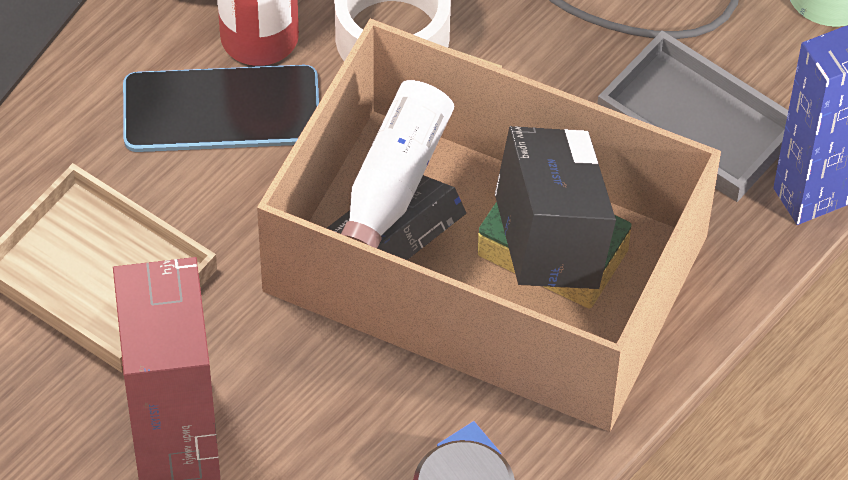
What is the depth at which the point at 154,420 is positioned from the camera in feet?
7.183

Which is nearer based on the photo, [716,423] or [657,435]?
[657,435]

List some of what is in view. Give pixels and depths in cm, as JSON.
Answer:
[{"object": "bottle", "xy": [397, 160], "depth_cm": 231.4}]

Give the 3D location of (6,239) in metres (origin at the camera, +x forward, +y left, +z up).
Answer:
(2.374, 0.331, 0.000)

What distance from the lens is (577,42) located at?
251.4cm

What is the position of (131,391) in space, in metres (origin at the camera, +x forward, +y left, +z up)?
(2.150, 0.210, -0.109)

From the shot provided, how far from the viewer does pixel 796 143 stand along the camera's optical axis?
2352mm

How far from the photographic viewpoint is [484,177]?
243.4cm

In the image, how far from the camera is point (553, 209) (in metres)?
2.241

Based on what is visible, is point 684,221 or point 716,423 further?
point 716,423

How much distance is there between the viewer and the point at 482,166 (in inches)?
96.06

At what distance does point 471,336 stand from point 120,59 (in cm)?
42.4

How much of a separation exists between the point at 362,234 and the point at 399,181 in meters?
0.051

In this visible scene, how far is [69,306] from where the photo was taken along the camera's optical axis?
2.362 metres

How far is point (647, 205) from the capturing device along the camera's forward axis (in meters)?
2.402

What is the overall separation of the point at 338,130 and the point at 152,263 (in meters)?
0.267

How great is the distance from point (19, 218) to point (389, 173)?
0.307 metres
